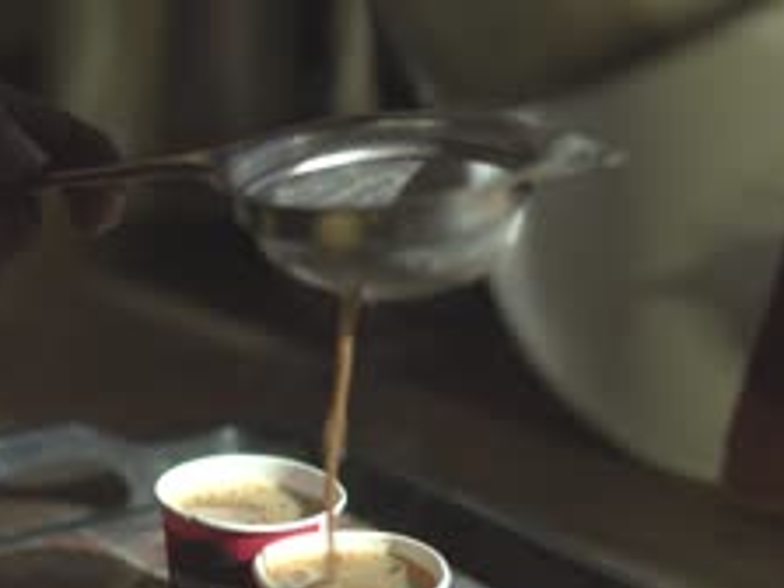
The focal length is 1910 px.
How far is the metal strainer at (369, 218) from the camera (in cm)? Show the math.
Edges: (48, 185), (560, 130)
Real size ~ 21.1 cm
Size in the image = sqrt((560 - 48)**2 + (185 - 130)**2) = 515 px
Distance = focal length * real size / size in the image = 1910 * 21.1 / 515 = 78.3 cm
